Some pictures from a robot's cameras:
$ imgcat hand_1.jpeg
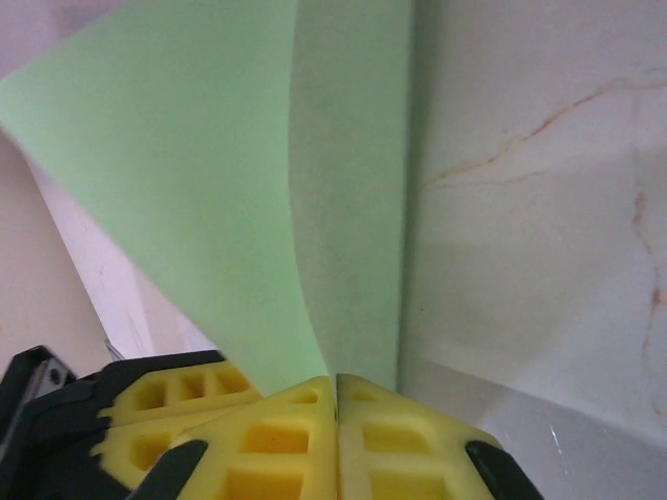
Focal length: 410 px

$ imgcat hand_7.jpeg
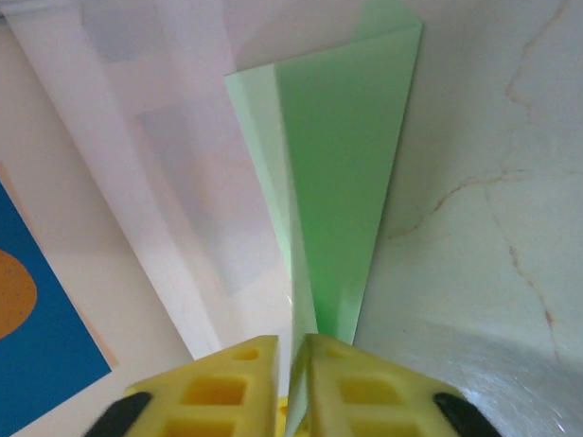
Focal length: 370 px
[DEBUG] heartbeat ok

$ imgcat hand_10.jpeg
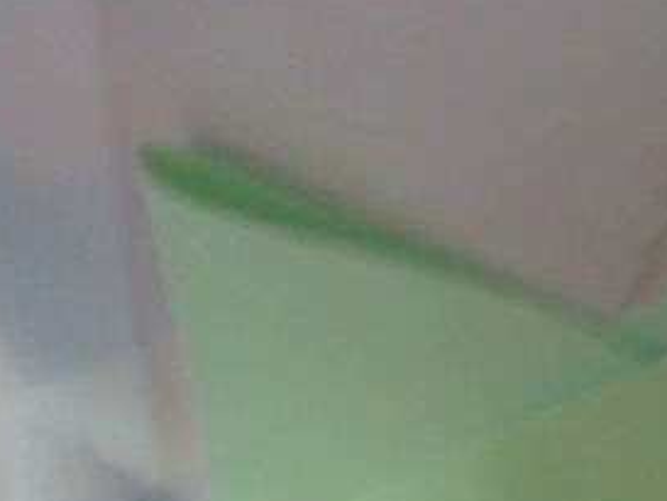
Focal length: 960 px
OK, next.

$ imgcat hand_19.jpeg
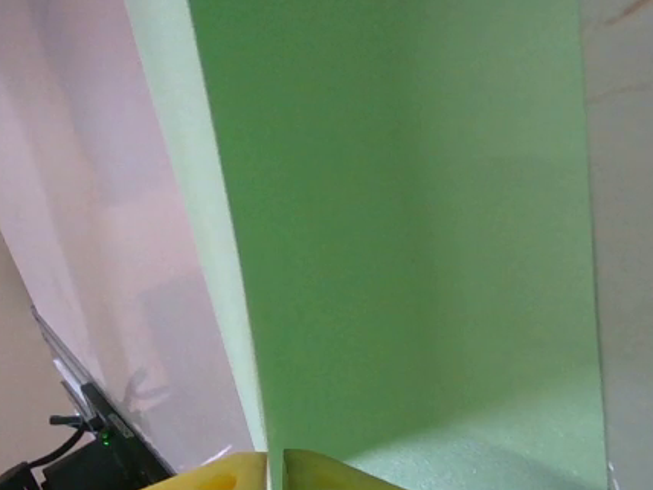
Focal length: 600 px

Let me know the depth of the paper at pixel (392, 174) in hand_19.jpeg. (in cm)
8.7 centimetres
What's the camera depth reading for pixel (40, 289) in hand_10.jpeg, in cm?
18.7 centimetres
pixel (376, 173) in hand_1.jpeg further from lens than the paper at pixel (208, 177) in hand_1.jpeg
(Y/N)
N
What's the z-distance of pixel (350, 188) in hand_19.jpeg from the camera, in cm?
9.1 centimetres
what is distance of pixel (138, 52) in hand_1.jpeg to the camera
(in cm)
11.6 centimetres
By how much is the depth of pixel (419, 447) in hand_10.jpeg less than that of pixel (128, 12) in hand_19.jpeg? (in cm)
4.4 centimetres
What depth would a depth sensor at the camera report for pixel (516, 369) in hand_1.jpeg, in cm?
9.4 centimetres
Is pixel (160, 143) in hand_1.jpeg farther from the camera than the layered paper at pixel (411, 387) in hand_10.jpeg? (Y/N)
Y
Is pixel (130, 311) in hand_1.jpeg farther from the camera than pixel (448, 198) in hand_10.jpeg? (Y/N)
Y
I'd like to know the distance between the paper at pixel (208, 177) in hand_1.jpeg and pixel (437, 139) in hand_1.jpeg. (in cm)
6.8 centimetres
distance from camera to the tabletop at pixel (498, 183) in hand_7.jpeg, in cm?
7.8 centimetres
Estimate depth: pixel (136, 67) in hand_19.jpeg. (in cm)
15.0 centimetres
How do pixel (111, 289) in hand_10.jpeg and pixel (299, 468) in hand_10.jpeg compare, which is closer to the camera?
Pixel (299, 468) in hand_10.jpeg
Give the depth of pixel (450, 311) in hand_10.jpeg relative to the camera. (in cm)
8.5 centimetres
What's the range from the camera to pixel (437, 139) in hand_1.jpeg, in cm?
8.6 centimetres
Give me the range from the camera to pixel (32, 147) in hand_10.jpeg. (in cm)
16.3 centimetres
